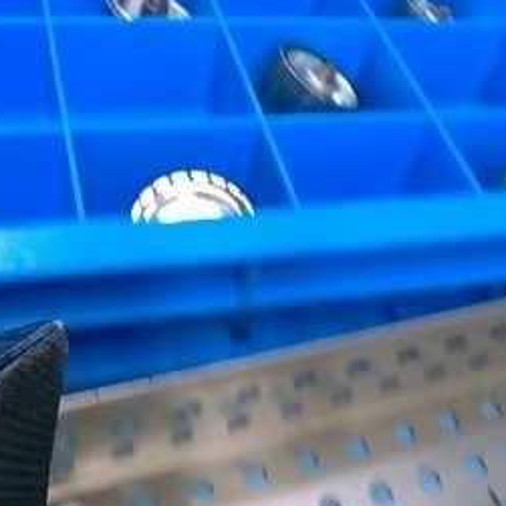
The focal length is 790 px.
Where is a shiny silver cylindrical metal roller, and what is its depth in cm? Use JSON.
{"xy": [130, 3], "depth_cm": 26.3}
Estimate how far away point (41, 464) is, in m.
0.09
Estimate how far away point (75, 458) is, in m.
0.18
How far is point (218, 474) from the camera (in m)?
0.19
